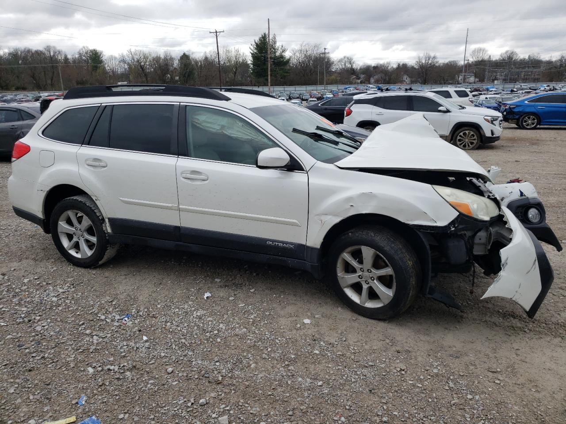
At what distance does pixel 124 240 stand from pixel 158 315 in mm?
1005

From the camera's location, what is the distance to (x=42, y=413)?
256 cm

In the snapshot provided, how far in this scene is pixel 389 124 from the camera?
202 inches

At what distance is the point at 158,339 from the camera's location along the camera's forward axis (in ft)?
10.8

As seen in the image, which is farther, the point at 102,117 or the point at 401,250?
the point at 102,117

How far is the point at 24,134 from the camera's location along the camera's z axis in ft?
37.4

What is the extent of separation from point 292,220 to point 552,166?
904 centimetres

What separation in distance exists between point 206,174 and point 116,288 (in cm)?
148

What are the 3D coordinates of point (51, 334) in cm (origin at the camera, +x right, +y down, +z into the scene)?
(-183, 97, 337)

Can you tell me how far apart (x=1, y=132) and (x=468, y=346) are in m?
12.4

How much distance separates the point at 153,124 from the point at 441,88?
1985 cm

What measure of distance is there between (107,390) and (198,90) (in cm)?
262

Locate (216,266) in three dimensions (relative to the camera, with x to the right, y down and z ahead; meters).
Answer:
(-0.72, 0.59, 4.54)

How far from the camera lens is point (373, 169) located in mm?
3383

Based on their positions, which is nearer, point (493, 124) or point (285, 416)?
point (285, 416)

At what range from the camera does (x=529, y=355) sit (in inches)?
120

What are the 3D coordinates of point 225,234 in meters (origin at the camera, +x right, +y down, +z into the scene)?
(-0.51, 0.20, 3.78)

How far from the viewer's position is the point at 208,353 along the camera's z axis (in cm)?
310

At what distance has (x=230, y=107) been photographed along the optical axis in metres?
3.79

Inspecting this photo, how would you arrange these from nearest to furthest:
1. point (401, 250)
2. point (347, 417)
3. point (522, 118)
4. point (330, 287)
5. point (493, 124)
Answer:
point (347, 417) → point (401, 250) → point (330, 287) → point (493, 124) → point (522, 118)

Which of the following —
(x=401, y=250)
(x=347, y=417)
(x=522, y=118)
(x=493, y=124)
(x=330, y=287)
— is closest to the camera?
(x=347, y=417)

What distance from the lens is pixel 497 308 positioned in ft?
12.1

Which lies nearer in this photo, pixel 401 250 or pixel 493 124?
pixel 401 250
